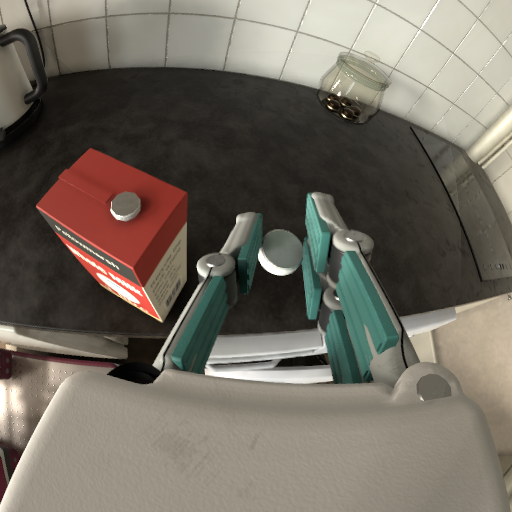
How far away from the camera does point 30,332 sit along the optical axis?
11.95 inches

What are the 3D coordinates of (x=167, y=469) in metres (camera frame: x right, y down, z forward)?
(-0.012, 0.028, 0.025)

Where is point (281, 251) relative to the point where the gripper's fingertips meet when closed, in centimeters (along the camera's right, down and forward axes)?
(0.1, 0.3, 1.6)

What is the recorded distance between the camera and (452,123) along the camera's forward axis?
0.661 m

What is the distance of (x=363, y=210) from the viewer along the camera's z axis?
0.429m

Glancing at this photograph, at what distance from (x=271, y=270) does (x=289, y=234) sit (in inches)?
0.96

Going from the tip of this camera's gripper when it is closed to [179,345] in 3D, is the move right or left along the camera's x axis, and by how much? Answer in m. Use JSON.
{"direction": "left", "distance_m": 0.034}

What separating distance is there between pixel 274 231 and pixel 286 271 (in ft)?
0.080

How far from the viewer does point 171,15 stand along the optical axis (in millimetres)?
369

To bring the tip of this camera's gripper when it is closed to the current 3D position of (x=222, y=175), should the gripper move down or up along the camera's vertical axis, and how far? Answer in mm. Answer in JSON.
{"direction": "up", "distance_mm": 117}

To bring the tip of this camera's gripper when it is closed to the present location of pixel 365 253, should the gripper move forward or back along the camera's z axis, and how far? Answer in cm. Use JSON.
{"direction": "back", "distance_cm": 4.8}

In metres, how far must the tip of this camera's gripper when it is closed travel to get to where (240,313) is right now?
0.193

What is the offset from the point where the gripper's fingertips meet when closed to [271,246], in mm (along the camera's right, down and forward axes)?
(-5, 1, 16)

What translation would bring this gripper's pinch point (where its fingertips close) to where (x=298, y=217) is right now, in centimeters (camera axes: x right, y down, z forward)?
(5.0, -5.2, 25.5)

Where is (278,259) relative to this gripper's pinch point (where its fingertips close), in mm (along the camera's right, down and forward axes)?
(-1, 8, 13)

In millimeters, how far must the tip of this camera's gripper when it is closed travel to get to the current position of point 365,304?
72

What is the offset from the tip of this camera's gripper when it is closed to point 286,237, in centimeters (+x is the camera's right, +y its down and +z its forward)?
(0.4, -0.5, 2.0)

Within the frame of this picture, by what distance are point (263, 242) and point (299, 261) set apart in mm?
23

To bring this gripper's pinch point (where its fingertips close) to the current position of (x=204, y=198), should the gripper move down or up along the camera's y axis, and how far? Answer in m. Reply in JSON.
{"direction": "up", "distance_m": 0.076}

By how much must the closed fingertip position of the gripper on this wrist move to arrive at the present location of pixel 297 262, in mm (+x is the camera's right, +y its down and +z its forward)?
(10, 9, 15)
